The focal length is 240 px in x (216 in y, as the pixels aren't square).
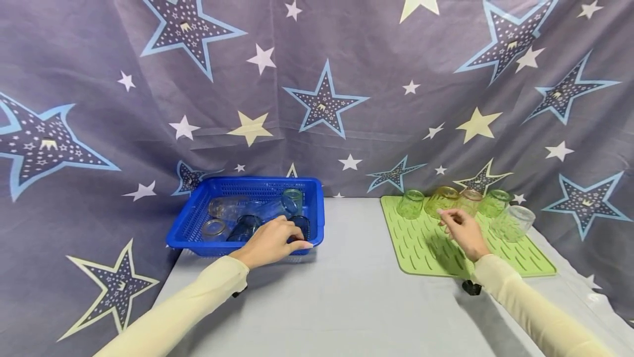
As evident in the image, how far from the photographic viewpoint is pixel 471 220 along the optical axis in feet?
1.820

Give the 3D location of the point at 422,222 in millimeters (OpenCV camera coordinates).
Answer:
(301, 149, 738)

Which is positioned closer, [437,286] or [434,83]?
[434,83]

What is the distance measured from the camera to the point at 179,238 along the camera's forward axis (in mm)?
555

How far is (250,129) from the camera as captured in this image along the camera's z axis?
61.2 cm

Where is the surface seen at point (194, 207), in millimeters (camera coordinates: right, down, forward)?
(-346, 85, 640)

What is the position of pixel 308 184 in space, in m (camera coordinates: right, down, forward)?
(-0.051, 0.021, 0.738)

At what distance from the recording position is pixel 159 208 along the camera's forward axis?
0.554 m

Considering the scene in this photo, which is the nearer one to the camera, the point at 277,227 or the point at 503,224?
the point at 277,227

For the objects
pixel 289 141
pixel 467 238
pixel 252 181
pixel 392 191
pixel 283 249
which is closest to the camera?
pixel 283 249

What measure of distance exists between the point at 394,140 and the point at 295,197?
1.064ft

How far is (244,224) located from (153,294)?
24.5 centimetres

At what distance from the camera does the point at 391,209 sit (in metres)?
0.775

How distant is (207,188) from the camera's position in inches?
27.76

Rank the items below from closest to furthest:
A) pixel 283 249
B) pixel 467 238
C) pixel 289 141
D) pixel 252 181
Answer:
pixel 283 249 < pixel 467 238 < pixel 289 141 < pixel 252 181

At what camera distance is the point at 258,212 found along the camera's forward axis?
2.108 ft

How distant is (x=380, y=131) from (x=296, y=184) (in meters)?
0.303

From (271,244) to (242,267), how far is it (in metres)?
0.064

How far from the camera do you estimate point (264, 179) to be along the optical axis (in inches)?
29.12

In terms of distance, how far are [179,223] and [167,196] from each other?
0.076 m

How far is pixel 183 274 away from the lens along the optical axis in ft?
1.903

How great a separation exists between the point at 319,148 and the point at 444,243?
1.494 ft

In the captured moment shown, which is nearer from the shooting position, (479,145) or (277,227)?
(277,227)
